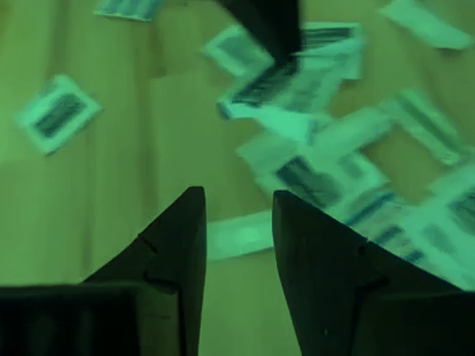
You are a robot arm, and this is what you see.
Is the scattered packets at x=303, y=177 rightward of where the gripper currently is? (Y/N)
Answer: Y
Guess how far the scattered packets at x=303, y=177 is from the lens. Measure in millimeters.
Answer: 236 mm
